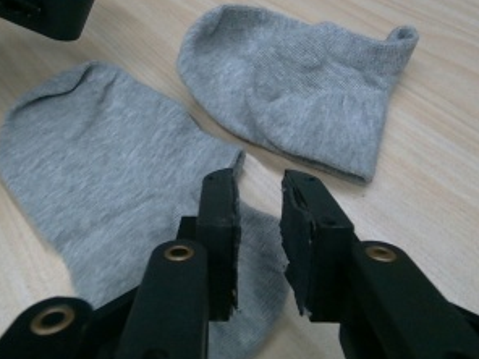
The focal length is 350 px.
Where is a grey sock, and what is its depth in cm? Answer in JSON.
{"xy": [292, 80], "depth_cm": 16.0}
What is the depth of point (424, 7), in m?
0.192
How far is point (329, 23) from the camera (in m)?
0.165
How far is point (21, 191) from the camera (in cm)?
14.9
